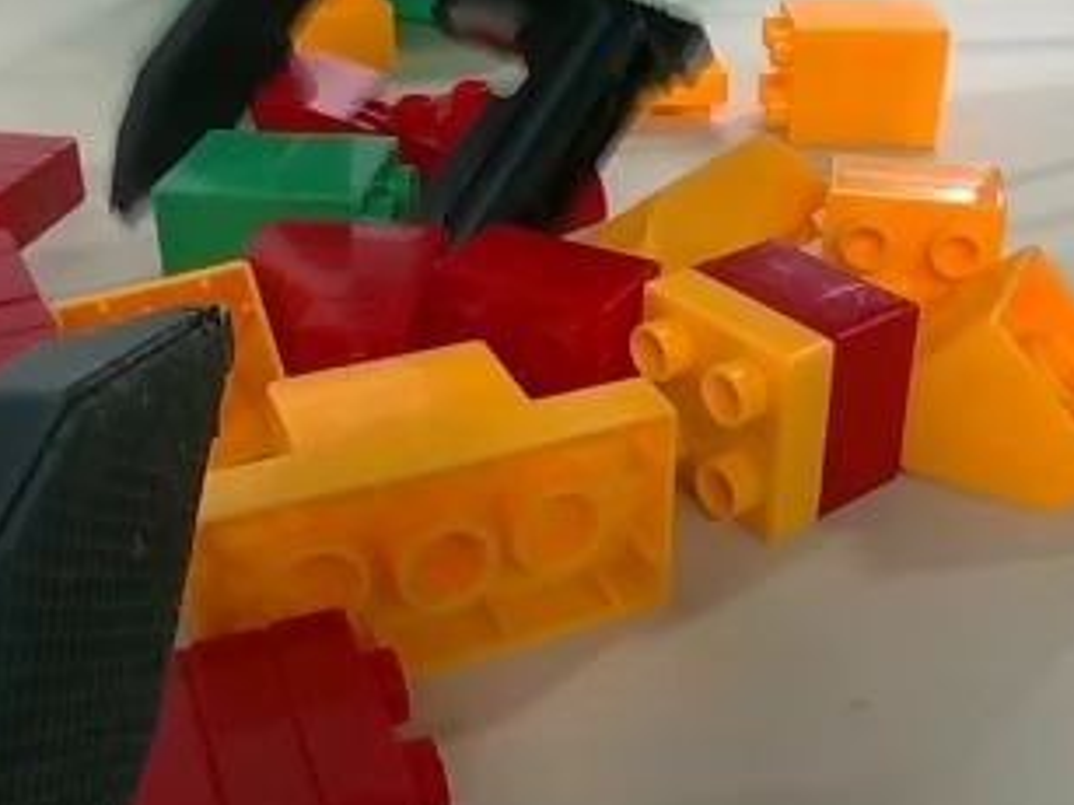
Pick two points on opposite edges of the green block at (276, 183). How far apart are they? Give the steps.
True size ≈ 4.5 cm
Edges: (156, 213), (397, 154)
Size in the image = √((397 - 156)² + (213 - 154)²) = 248 px
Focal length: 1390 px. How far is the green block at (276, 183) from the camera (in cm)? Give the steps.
Distance from the camera = focal length × true size / size in the image = 1390 × 4.5 / 248 = 25.2 cm
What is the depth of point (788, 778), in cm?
17.2
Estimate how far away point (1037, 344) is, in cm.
22.4
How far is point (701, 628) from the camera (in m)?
0.20
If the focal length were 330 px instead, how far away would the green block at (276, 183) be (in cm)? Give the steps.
Distance from the camera = focal length × true size / size in the image = 330 × 4.5 / 248 = 6.0 cm
